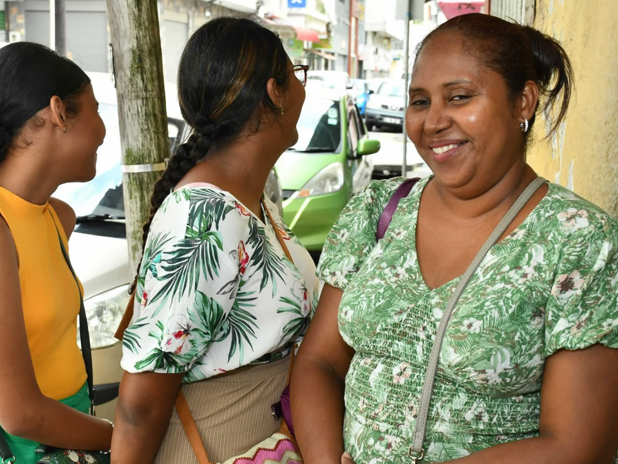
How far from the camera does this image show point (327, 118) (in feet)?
28.7

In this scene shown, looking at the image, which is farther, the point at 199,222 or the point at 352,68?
the point at 352,68

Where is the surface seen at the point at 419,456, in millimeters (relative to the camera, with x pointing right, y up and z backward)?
(238, -485, -1704)

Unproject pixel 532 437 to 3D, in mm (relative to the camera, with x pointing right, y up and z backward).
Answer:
(465, -427, -1651)

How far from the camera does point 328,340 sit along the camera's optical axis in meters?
1.97

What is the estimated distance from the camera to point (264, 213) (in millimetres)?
2212

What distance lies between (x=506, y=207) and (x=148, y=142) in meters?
1.65

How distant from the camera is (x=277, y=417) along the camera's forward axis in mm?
2057

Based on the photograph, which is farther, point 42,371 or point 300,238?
point 300,238

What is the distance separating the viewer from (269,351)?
1986mm

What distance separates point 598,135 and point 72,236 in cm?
261

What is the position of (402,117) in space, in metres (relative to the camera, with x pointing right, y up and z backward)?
(3.08, 3.79, -26.12)

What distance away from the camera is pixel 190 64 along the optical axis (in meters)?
2.09

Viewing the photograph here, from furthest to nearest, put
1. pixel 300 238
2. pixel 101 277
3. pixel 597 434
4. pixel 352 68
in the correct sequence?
pixel 352 68
pixel 300 238
pixel 101 277
pixel 597 434

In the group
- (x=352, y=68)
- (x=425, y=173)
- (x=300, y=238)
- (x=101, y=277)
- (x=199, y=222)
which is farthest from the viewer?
(x=352, y=68)

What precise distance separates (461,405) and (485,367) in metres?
0.12

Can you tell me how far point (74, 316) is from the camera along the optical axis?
2.18 meters

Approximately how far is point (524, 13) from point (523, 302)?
4.53 meters

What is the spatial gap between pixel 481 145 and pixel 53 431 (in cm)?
126

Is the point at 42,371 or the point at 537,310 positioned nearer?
the point at 537,310

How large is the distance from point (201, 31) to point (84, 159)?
49 centimetres

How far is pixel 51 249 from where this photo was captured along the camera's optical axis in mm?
2159

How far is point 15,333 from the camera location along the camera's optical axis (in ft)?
6.15
